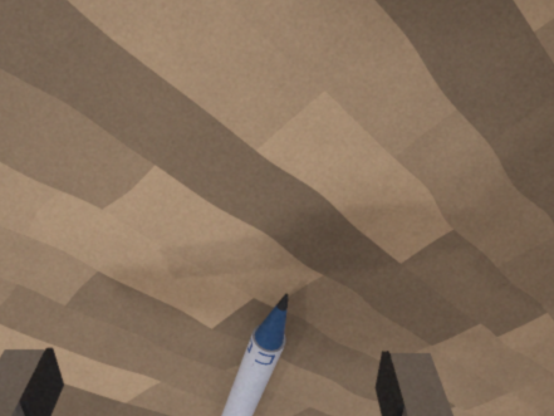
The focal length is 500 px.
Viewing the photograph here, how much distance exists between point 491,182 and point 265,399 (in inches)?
5.00

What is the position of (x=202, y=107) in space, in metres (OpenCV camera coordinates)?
(-0.016, -0.022, 0.110)

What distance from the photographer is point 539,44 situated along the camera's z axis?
0.111 metres

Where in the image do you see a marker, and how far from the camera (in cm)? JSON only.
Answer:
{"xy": [250, 381], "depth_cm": 17.2}

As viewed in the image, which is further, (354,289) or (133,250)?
(354,289)

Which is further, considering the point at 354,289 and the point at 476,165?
the point at 354,289

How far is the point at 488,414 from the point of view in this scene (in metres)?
0.244

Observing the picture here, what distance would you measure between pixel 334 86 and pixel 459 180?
1.88 inches

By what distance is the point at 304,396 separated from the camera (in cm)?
20.8

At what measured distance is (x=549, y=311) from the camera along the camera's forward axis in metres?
0.186

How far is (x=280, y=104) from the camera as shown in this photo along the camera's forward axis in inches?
4.41

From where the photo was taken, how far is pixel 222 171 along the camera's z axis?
0.402 feet

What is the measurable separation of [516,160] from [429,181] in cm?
2.3

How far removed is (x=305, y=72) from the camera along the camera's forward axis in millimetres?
107

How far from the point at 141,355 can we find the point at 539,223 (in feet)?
0.448

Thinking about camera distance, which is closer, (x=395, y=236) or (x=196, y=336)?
(x=395, y=236)

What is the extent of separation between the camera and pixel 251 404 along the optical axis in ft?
0.599

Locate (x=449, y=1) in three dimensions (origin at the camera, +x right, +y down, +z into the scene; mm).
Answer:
(34, -41, 101)
